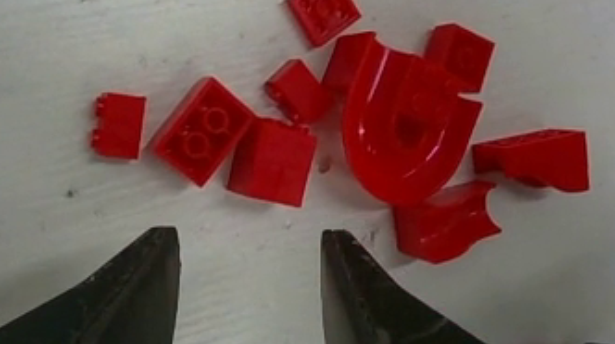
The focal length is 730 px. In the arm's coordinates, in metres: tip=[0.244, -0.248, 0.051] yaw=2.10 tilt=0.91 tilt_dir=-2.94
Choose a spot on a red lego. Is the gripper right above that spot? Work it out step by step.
Red lego: at (202, 128)
Where the gripper would land: (198, 219)
Offset right in the image ≈ -0.001 m
Offset up in the image ≈ 0.024 m
Image right, in the arm's axes = (cos(yaw), sin(yaw)) = (cos(2.10), sin(2.10)) = (-0.505, 0.863)
Image up, in the arm's axes = (-sin(yaw), cos(yaw)) = (-0.863, -0.505)
Move = offset right * image right + offset up * image up = -0.001 * (-0.505, 0.863) + 0.024 * (-0.863, -0.505) = (-0.020, -0.013) m
New position = tip + move = (0.244, -0.248) + (-0.020, -0.013) = (0.224, -0.261) m
Length of the move = sqrt((-0.020)^2 + (-0.013)^2) = 0.024 m
Lined up (within 0.02 m)? 0.024 >= 0.02, so no
